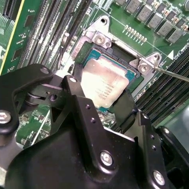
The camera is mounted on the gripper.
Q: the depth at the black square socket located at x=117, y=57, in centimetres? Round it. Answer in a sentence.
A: The camera is separated from the black square socket located at x=117, y=57 by 14 centimetres.
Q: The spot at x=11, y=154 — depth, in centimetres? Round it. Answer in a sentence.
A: The range from the camera to the spot at x=11, y=154 is 6 centimetres.
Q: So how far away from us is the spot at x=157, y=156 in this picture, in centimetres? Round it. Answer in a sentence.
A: Relative to the camera, the spot at x=157, y=156 sits at a depth of 8 centimetres.
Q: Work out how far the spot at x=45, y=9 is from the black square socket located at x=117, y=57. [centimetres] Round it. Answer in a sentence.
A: The black square socket located at x=117, y=57 lies at a distance from the spot at x=45, y=9 of about 7 centimetres.
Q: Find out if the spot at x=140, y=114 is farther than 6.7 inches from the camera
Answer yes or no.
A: no
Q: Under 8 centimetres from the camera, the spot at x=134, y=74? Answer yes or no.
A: no
